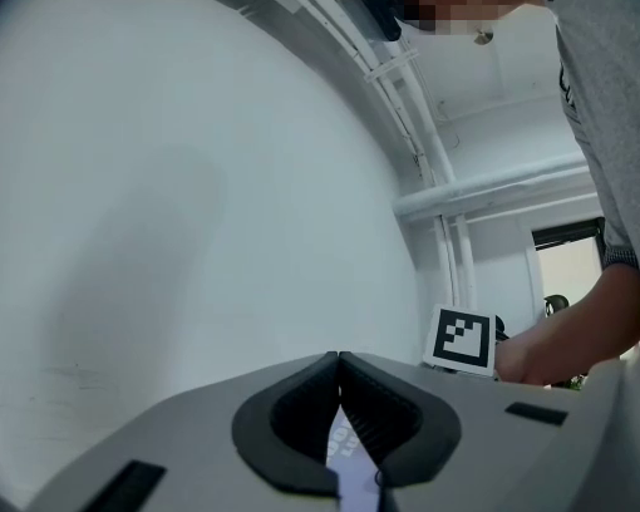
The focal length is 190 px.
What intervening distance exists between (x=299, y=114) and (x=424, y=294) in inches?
66.02

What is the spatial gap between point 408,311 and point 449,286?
1.333 ft

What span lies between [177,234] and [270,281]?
0.259 metres

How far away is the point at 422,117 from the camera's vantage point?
130.5cm

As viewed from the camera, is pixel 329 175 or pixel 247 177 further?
pixel 329 175

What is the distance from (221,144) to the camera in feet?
1.542

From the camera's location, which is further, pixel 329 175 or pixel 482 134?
pixel 482 134

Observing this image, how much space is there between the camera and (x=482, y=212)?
4.358ft

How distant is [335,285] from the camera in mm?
732

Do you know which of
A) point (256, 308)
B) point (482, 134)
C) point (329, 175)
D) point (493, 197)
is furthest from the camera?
point (482, 134)

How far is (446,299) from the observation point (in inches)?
50.96

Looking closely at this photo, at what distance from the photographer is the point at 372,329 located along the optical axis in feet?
2.868

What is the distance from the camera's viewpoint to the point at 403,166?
5.977 ft

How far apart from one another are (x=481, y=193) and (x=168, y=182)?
5.663 feet

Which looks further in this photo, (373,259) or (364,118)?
(364,118)

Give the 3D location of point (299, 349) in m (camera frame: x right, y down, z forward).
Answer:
(-0.065, 0.282, 0.537)

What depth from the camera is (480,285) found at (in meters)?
1.272

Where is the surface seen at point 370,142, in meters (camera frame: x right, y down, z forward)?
(0.392, -0.908, 1.345)

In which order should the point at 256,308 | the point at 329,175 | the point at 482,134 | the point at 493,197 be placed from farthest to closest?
1. the point at 482,134
2. the point at 493,197
3. the point at 329,175
4. the point at 256,308

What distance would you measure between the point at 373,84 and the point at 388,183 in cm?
81.4

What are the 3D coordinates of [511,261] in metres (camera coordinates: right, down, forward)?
(1.577, 0.043, 1.136)

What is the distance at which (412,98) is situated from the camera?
1.173m

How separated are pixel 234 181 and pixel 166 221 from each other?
0.703 ft
